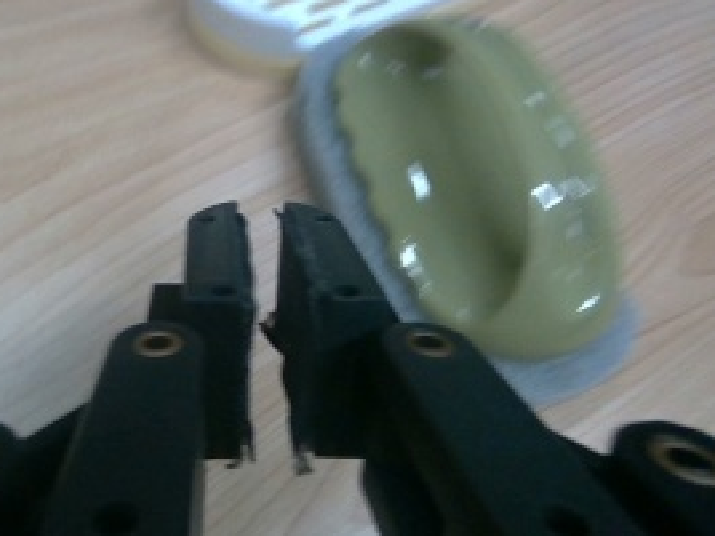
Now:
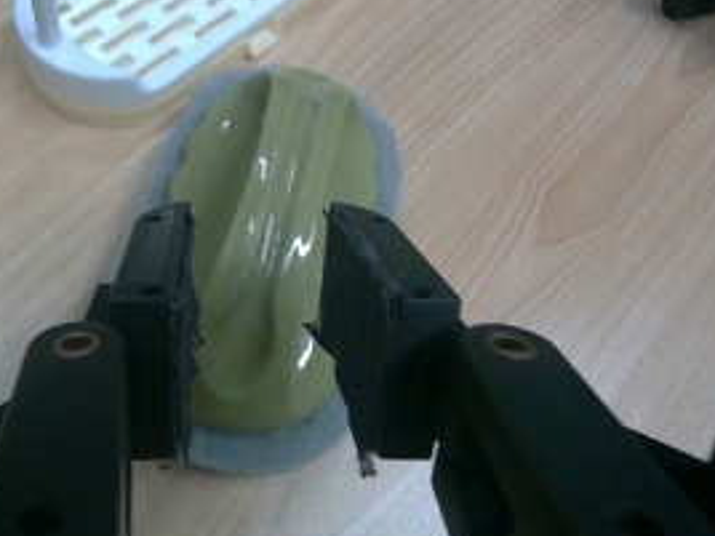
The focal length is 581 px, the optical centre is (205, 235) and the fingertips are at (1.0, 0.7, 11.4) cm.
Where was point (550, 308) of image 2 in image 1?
[694, 335]
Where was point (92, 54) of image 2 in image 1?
[253, 7]
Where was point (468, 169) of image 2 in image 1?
[611, 185]
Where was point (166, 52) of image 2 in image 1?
[320, 21]
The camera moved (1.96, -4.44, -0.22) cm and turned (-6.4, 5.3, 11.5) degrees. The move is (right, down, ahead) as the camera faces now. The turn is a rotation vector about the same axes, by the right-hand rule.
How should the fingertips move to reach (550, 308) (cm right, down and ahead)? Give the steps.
In image 1: (694, 335)
Lens distortion: small
With the camera's turn undone = (694, 335) rotated by (6.4, -5.3, -11.5) degrees = (610, 178)
Parallax in y = 178 - 308 = -130 px
Pixels from centre = 178 - 235 = -57 px
Depth = (focal length * move down - pixels from centre * move ahead) / parallax = (581 * (-4.44) - (-57) * (-0.22)) / (-130) = (-2579.64 - 12.54) / (-130) = -2592.18 / (-130) = 19.9 cm
Right of the camera = (x - centre x) * depth / focal length = (550 - 205) * 19.9 / 581 = 11.8 cm
Down from the camera = (y - centre y) * depth / focal length = (308 - 235) * 19.9 / 581 = 2.5 cm
Offset = (right, down, depth) - fingertips = (11.8, 2.5, 19.9) - (1.0, 0.7, 11.4) = (10.8, 1.8, 8.5) cm
Between the fingers? no
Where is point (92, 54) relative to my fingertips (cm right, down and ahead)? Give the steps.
In image 1: (253, 7)
Lens distortion: small
With the camera's turn undone = (253, 7) rotated by (6.4, -5.3, -11.5) degrees = (145, -71)
Parallax in y = -71 - 54 = -125 px
Pixels from centre = -71 - 235 = -306 px
Depth = (focal length * move down - pixels from centre * move ahead) / parallax = (581 * (-4.44) - (-306) * (-0.22)) / (-125) = (-2579.64 - 67.32) / (-125) = -2646.96 / (-125) = 21.2 cm
Right of the camera = (x - centre x) * depth / focal length = (92 - 205) * 21.2 / 581 = -4.1 cm
Down from the camera = (y - centre y) * depth / focal length = (54 - 235) * 21.2 / 581 = -6.6 cm
Offset = (right, down, depth) - fingertips = (-4.1, -6.6, 21.2) - (1.0, 0.7, 11.4) = (-5.1, -7.3, 9.8) cm
Between the fingers? no
